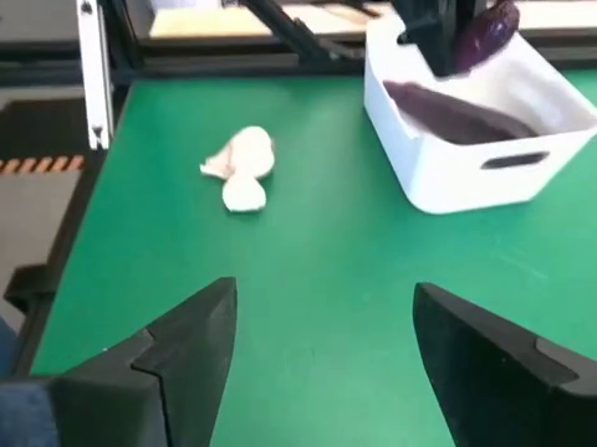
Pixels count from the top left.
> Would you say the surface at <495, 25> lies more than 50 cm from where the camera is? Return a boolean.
false
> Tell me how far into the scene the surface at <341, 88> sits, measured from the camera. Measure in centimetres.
45.9 cm
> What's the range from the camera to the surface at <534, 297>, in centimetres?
30.0 cm
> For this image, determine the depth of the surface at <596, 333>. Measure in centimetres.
28.3 cm
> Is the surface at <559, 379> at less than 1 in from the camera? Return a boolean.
false
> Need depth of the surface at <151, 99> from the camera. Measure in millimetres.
442 mm
